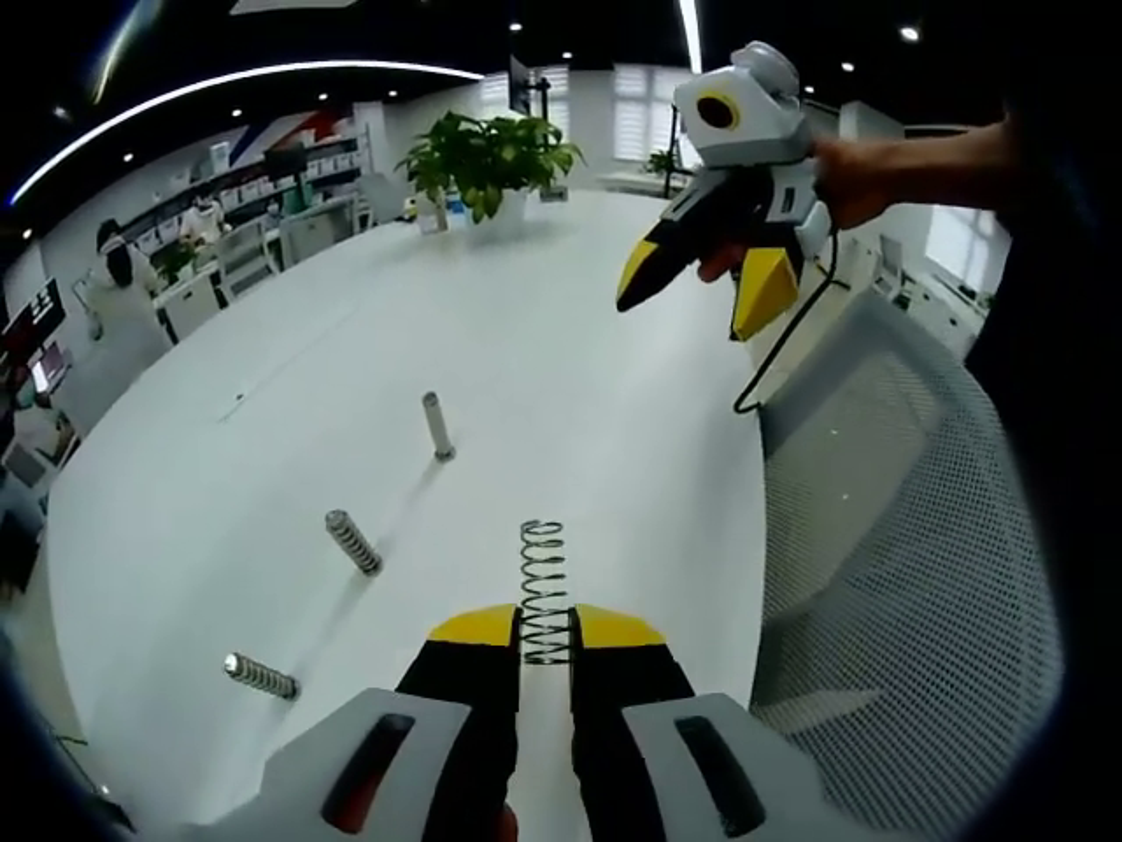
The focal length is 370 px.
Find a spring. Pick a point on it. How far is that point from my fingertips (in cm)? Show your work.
Where the fingertips would meet: pixel (562, 611), depth ≈ 11.6 cm
Spring: pixel (546, 579), depth ≈ 21.1 cm
Forward = object depth - fingertip depth = 21.1 - 11.6 = 9.5 cm
Right of the fingertips ≈ -0.7 cm
Down from the fingertips ≈ 2.7 cm
Straight-line distance = √(forward² + right² + down²) = √(9.5² + (-0.7)² + 2.7²) = 9.9 cm
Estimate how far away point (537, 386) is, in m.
0.35
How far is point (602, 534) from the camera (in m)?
0.23
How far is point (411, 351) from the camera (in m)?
0.41
